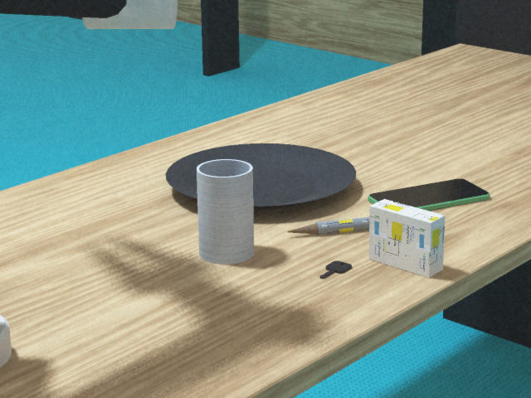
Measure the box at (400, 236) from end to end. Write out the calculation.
Real size ≈ 9.0 cm
Edges: (369, 228), (443, 248)
Size in the image = sqrt((443 - 369)^2 + (248 - 228)^2) = 77 px
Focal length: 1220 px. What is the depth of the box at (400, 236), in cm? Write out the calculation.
Distance from the camera = focal length * real size / size in the image = 1220 * 9.0 / 77 = 142.6 cm
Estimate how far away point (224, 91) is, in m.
4.466
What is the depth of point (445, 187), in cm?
164.3
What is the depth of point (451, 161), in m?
1.772
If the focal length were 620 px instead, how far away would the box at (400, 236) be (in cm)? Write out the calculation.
Distance from the camera = focal length * real size / size in the image = 620 * 9.0 / 77 = 72.5 cm
